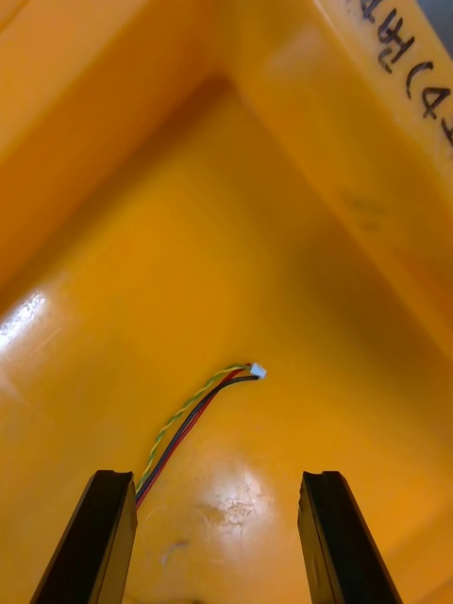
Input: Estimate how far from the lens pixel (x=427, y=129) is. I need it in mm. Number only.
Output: 85
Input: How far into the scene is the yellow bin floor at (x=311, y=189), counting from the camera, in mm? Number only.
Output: 147
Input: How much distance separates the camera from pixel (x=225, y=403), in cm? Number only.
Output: 16.6
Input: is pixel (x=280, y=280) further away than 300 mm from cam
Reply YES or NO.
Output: NO
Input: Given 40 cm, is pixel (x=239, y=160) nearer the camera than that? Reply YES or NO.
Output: YES
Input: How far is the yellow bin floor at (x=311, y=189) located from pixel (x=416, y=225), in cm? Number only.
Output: 4.6
